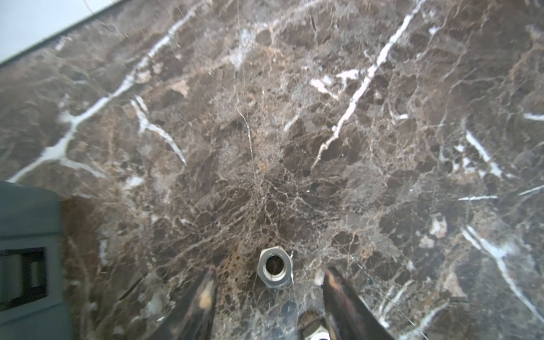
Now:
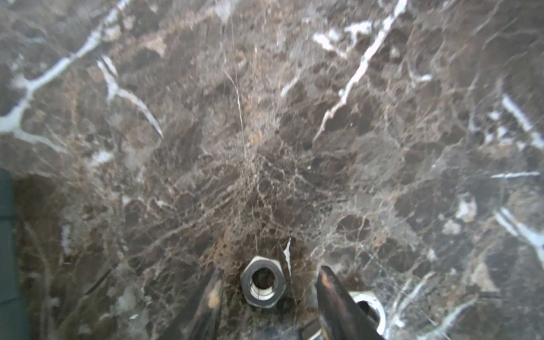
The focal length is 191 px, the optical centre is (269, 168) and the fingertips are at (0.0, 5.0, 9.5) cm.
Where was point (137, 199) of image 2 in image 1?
[164, 217]
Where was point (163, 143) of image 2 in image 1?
[186, 170]
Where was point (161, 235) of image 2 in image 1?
[184, 248]
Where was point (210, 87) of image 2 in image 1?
[226, 123]
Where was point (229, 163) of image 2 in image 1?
[241, 186]
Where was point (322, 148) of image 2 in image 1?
[318, 175]
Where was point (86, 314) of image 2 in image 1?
[120, 316]
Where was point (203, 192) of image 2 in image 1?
[219, 212]
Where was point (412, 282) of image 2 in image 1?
[395, 289]
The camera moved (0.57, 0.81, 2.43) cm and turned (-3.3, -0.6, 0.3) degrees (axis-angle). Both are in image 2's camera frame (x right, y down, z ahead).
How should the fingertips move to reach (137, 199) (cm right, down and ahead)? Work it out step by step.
Same point in image 1: (164, 217)
Lens distortion: small
Corrected for the turn = (164, 217) rotated by (3.3, 0.6, -0.3) degrees = (168, 206)
Disparity in x = 168 - 137 = 31 px
Pixels from centre = 168 - 269 = -101 px
Depth = (focal length * move right - pixels from centre * move ahead) / disparity = (191 * 0.57 - (-101) * 2.43) / 31 = (108.87 - (-245.43)) / 31 = 354.3 / 31 = 11.4 cm
Right of the camera ~ -7.9 cm
Down from the camera ~ 1.7 cm
Offset = (right, down, depth) - fingertips = (-7.9, 1.7, 11.4) - (0.0, 5.0, 9.5) = (-7.9, -3.3, 1.9) cm
Is that point where the fingertips would close? no
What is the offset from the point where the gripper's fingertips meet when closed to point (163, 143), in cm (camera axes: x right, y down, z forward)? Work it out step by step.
Same point in image 1: (186, 170)
Lens distortion: small
Corrected for the turn = (186, 170) rotated by (3.3, 0.6, -0.3) degrees = (188, 159)
Disparity in x = 188 - 163 = 25 px
Pixels from centre = 188 - 269 = -81 px
Depth = (focal length * move right - pixels from centre * move ahead) / disparity = (191 * 0.57 - (-81) * 2.43) / 25 = (108.87 - (-196.83)) / 25 = 305.7 / 25 = 12.2 cm
Right of the camera = (x - centre x) * depth / focal length = (163 - 269) * 12.2 / 191 = -6.8 cm
Down from the camera = (y - centre y) * depth / focal length = (143 - 168) * 12.2 / 191 = -1.6 cm
Offset = (right, down, depth) - fingertips = (-6.8, -1.6, 12.2) - (0.0, 5.0, 9.5) = (-6.8, -6.6, 2.7) cm
Is that point where the fingertips would close? no
